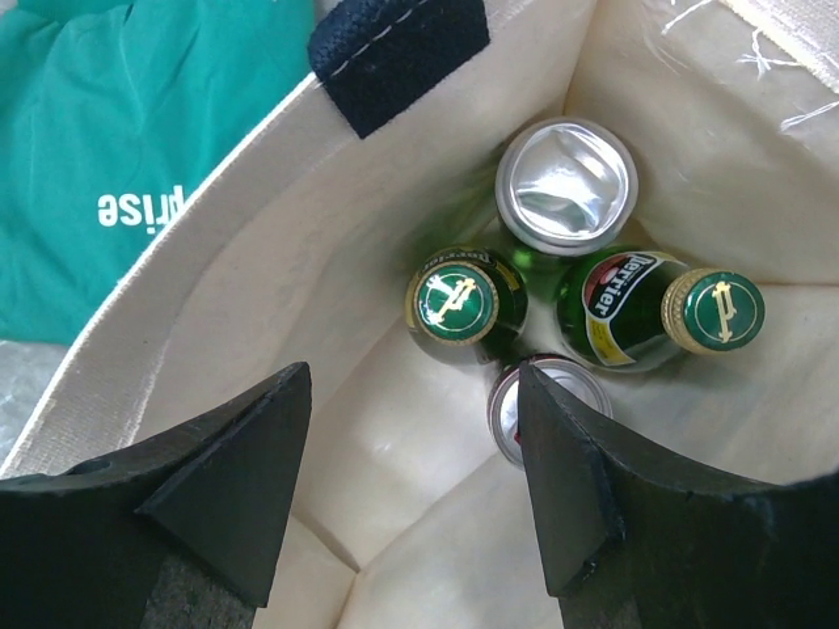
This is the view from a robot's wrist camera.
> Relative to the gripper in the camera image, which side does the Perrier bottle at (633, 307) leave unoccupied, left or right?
left
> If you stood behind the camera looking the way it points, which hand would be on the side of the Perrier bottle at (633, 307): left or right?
right
